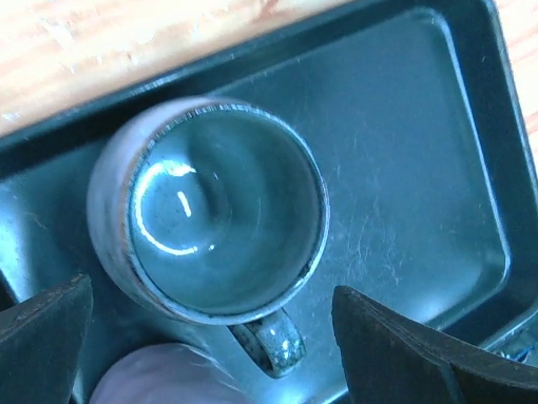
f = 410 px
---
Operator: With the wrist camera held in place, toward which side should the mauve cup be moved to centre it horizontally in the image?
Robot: right
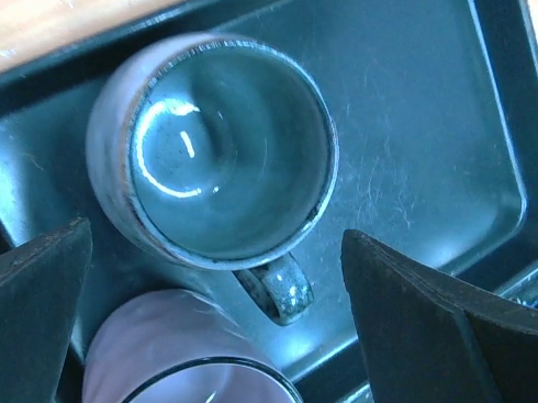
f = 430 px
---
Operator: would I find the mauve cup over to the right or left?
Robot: left
